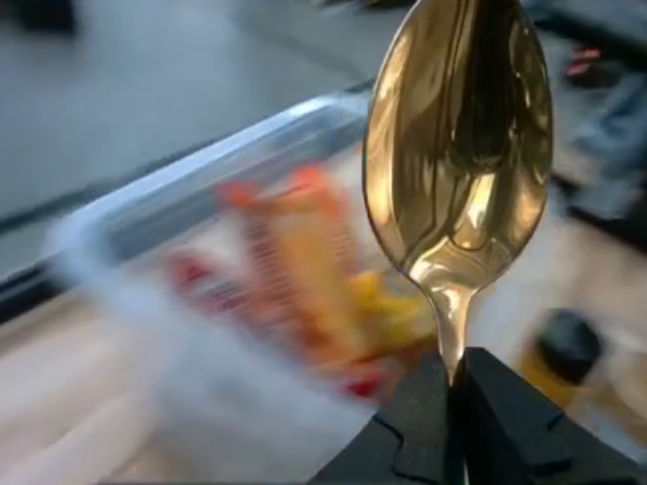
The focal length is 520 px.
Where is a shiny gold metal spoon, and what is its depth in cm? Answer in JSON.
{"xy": [459, 137], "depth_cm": 10.7}
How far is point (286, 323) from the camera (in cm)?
27.1
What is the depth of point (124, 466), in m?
0.287
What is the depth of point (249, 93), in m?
2.382
